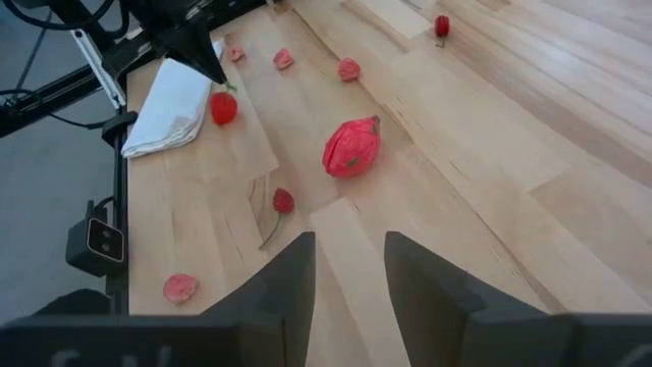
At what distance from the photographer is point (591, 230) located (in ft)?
0.831

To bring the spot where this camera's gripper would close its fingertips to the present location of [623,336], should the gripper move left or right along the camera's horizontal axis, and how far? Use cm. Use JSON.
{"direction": "right", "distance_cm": 2.2}

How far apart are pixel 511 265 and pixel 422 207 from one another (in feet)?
0.280

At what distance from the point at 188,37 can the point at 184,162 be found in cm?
15.4

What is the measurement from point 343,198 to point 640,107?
0.285 metres

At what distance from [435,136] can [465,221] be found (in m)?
0.103

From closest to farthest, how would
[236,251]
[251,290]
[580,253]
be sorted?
[251,290]
[580,253]
[236,251]

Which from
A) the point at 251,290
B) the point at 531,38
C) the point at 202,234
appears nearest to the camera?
the point at 251,290

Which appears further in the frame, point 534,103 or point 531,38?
point 531,38

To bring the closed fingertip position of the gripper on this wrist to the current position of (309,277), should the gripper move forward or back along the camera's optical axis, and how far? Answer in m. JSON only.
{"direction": "back", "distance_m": 0.027}

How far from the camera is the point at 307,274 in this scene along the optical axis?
0.256 feet

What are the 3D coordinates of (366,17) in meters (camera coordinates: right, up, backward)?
(0.067, 0.261, -0.515)

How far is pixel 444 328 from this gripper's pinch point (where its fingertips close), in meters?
0.046

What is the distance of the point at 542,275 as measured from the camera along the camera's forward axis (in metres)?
0.245

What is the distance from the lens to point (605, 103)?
1.026 feet

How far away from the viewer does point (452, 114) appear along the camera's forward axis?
356 mm

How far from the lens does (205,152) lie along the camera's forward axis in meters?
0.436

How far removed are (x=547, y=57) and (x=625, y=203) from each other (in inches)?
7.52

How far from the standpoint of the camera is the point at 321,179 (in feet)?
1.167

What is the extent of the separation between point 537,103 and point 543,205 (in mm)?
121

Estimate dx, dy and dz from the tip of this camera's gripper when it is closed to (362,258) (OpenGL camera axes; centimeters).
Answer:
(2.3, -4.7, -18.4)

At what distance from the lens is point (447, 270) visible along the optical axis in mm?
76

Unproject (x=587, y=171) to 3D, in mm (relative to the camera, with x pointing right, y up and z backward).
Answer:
(226, 11, -281)

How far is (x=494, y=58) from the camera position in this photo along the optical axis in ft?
1.269

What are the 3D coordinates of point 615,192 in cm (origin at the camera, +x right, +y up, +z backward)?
(23.6, -0.6, -26.4)

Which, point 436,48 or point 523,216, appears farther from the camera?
point 436,48

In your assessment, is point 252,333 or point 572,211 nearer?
point 252,333
